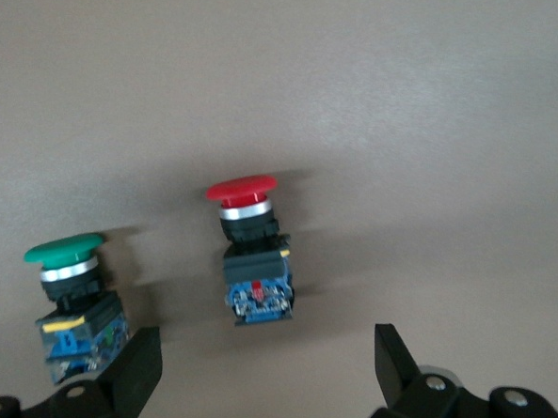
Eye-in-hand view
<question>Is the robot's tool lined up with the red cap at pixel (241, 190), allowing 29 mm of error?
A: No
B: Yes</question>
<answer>A</answer>
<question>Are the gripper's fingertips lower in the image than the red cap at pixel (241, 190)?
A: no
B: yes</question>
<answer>B</answer>
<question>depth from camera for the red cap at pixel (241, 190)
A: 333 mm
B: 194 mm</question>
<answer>B</answer>
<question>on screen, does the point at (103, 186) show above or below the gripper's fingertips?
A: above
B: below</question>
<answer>A</answer>
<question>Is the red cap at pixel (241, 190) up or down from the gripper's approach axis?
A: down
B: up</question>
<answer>B</answer>
